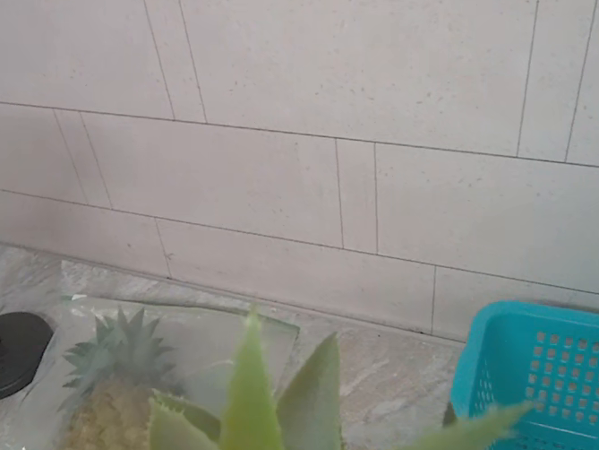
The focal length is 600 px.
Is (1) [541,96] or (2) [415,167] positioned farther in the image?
(2) [415,167]

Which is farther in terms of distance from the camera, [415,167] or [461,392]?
[415,167]

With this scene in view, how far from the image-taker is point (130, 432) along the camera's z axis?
451 millimetres

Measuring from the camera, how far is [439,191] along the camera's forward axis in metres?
0.539

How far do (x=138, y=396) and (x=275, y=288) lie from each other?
234mm

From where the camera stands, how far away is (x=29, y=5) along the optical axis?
1.989 ft

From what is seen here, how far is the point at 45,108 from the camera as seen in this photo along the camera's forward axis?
0.679 meters

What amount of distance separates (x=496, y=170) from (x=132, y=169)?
391mm

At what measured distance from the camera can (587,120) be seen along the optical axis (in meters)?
0.459

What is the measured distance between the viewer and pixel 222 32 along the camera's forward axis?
535 mm

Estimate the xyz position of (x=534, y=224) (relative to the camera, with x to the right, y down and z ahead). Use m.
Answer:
(0.206, 0.002, 0.523)

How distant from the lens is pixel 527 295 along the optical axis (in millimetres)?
568

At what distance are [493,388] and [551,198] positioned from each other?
0.516 feet

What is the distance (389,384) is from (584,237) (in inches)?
8.57

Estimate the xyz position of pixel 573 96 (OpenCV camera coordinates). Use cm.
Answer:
(20.4, -8.7, 45.3)

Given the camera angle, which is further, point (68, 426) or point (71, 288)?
point (71, 288)

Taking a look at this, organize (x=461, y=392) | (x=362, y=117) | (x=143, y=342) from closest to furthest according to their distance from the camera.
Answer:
(x=461, y=392), (x=362, y=117), (x=143, y=342)

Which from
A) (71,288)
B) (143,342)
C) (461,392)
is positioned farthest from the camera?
(71,288)

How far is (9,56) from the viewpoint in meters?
0.655

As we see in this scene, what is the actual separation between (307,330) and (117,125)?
0.286 metres

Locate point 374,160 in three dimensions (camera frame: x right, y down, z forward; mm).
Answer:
(68, -51, 546)

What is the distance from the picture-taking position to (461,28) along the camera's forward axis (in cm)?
45.7

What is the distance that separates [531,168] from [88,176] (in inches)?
19.37
